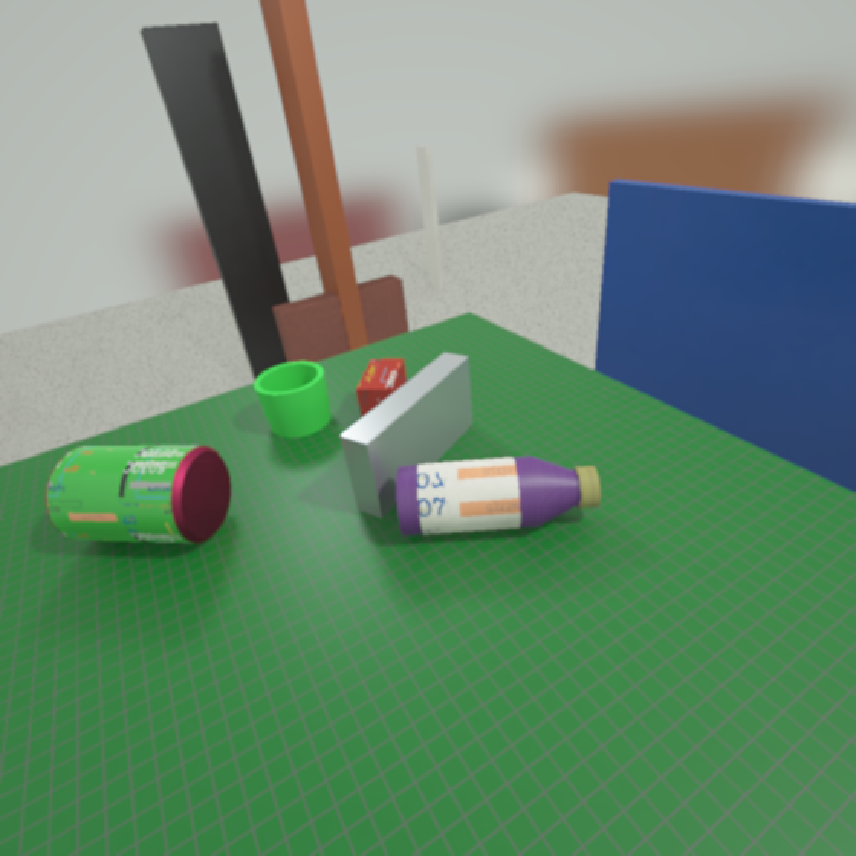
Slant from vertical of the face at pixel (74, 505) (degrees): 27
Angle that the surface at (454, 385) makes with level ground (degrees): 90
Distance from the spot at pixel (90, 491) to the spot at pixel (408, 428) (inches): 9
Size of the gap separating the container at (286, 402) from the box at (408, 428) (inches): 4
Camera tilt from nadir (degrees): 57
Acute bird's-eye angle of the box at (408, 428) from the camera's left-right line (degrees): 57
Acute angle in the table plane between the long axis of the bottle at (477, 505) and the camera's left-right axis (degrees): 1
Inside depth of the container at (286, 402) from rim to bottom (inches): 2
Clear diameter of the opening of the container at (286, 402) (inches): 2
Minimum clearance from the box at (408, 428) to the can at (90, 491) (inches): 4
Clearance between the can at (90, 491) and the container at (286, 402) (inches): 3
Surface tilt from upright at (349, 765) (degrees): 90
